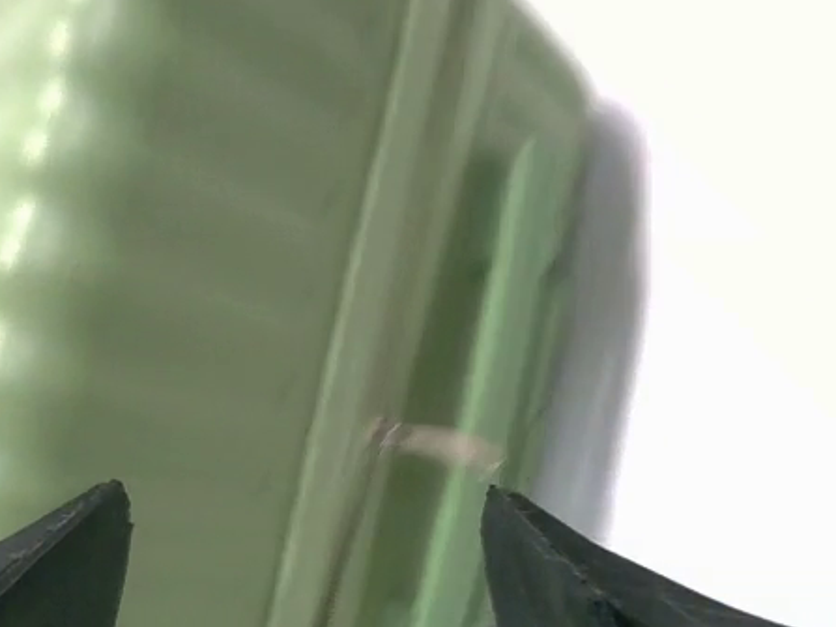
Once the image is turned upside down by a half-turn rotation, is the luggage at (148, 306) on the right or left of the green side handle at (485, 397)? Right.
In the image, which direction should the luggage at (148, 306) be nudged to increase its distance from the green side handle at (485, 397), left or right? Left.
